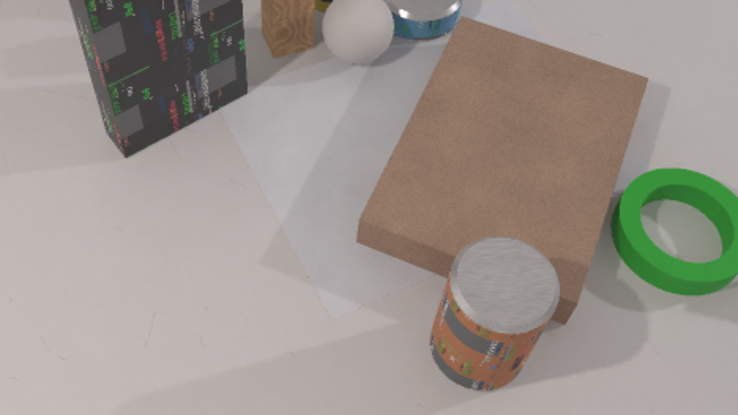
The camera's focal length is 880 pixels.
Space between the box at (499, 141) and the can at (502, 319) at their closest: 10 mm
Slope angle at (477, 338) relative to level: 90°
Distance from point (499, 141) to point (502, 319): 217 mm
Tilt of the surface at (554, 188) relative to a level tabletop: 0°
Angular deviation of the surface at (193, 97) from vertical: 0°
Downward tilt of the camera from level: 57°
